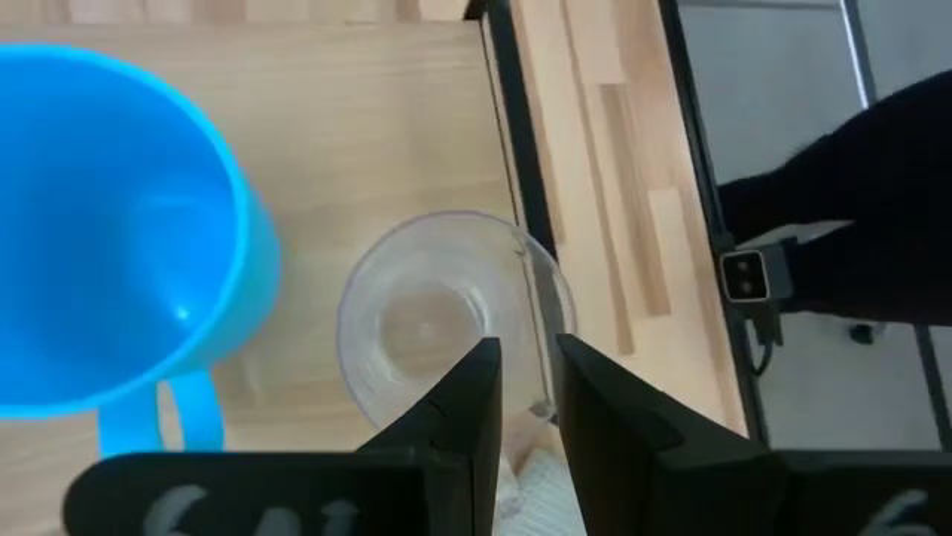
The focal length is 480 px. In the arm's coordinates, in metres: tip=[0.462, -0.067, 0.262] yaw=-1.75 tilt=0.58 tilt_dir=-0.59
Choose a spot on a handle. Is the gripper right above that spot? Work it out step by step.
Handle: at (130, 434)
Where the gripper would land: (437, 358)
Offset right in the picture: about -0.094 m
Offset up in the picture: about -0.020 m
Picture right, in the arm's axes = (cos(yaw), sin(yaw)) = (cos(-1.75), sin(-1.75)) = (-0.178, -0.984)
Picture up, in the arm's axes = (-sin(yaw), cos(yaw)) = (0.984, -0.178)
Move = offset right * picture right + offset up * picture up = -0.094 * (-0.178, -0.984) + (-0.020) * (0.984, -0.178) = (-0.003, 0.096) m
New position = tip + move = (0.462, -0.067) + (-0.003, 0.096) = (0.459, 0.029) m
Distance to move = sqrt((-0.003)^2 + 0.096^2) = 0.096 m
Lined up (within 0.02 m)? 0.096 >= 0.02, so no
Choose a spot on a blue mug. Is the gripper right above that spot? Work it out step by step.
Blue mug: at (140, 262)
Where the gripper would land: (437, 358)
Offset right in the picture: about -0.126 m
Offset up in the picture: about 0.039 m
Picture right, in the arm's axes = (cos(yaw), sin(yaw)) = (cos(-1.75), sin(-1.75)) = (-0.178, -0.984)
Picture up, in the arm's axes = (-sin(yaw), cos(yaw)) = (0.984, -0.178)
Move = offset right * picture right + offset up * picture up = -0.126 * (-0.178, -0.984) + 0.039 * (0.984, -0.178) = (0.061, 0.117) m
New position = tip + move = (0.462, -0.067) + (0.061, 0.117) = (0.523, 0.050) m
Distance to move = sqrt(0.061^2 + 0.117^2) = 0.132 m
Lined up (within 0.02 m)? 0.132 >= 0.02, so no
